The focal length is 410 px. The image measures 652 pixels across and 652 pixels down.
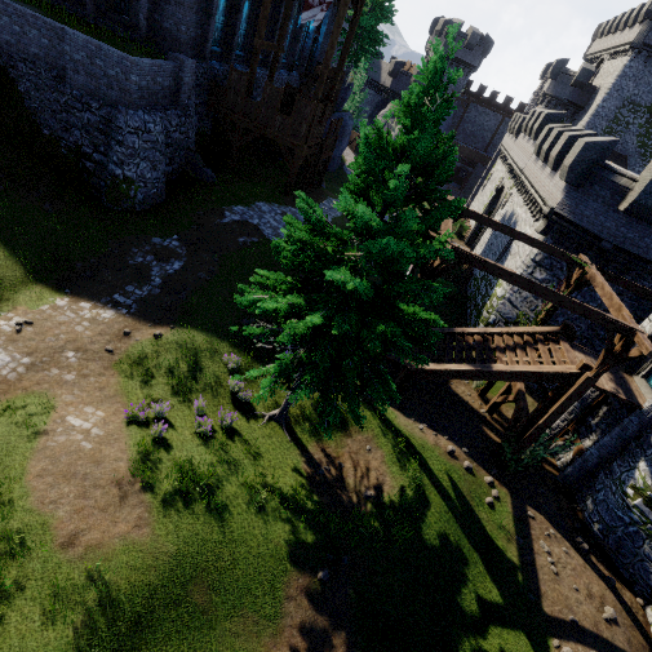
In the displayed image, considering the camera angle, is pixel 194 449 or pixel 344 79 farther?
pixel 344 79

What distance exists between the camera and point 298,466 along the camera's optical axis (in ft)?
42.6

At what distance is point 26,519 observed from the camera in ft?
28.9

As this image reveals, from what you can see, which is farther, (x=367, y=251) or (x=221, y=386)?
(x=221, y=386)

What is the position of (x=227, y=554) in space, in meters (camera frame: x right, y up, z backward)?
(-2.46, -5.72, -9.88)

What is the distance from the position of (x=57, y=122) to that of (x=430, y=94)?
1951 centimetres

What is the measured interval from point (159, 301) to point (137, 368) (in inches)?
138

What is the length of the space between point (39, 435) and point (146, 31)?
67.7 feet

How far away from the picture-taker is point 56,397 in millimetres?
12290

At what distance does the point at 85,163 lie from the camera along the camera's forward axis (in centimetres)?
1985

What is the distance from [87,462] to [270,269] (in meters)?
11.5

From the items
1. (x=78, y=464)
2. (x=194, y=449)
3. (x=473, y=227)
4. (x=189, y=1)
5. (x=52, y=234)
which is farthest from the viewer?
(x=473, y=227)

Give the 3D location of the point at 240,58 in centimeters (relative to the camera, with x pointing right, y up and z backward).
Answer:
(-558, 1713, -2748)

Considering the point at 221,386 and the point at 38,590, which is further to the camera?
the point at 221,386

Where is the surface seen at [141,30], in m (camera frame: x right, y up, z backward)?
(-9.31, 14.73, -21.18)

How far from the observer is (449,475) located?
14.2m

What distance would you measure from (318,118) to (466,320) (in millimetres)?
15658

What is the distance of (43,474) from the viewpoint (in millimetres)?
9758

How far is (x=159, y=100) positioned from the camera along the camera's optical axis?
20.2 m

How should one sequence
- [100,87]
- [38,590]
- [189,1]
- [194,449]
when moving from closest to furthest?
1. [38,590]
2. [194,449]
3. [100,87]
4. [189,1]

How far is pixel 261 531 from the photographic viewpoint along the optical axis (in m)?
10.6

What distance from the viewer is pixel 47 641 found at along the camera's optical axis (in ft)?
24.0

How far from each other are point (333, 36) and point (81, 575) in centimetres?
2403
